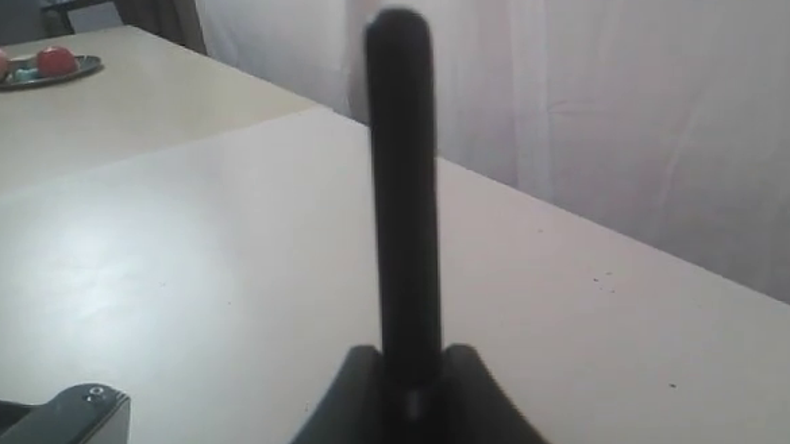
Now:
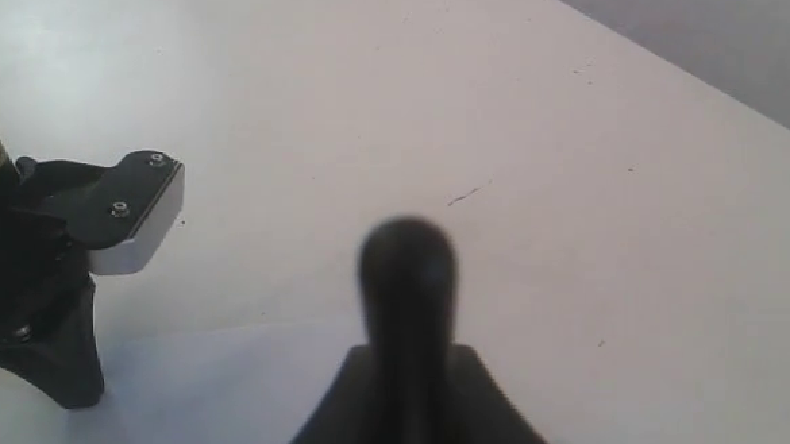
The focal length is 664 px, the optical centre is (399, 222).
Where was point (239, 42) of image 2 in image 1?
[247, 270]
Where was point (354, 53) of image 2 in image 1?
[363, 274]
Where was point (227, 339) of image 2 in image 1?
out of view
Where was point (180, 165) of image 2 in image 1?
[126, 399]
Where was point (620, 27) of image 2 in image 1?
[643, 237]
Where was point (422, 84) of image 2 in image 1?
hidden
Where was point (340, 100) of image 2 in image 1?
[346, 322]
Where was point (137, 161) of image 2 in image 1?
[72, 396]
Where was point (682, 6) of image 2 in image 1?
[703, 210]
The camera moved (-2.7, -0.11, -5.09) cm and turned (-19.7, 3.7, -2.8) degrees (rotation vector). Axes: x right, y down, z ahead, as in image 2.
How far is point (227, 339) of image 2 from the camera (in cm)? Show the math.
Match in image 1: out of view, so can't triangulate
Depth ≈ 41.9 cm
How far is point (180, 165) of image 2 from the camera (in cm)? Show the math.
Match in image 1: (126, 399)
Lens distortion: small
Without the rotation = (126, 399) rotated by (19.7, -3.7, 2.8) degrees = (80, 154)
Shift in x = 80 − 180 = -100 px
Pixels from centre = 80 − 399 = -319 px
Depth = (focal length × move right − pixels from centre × move ahead) ÷ shift = (664 × (-2.7) − (-319) × (-5.09)) ÷ (-100) = (-1792.8 − 1623.71) ÷ (-100) = -3416.51 ÷ (-100) = 34.2 cm
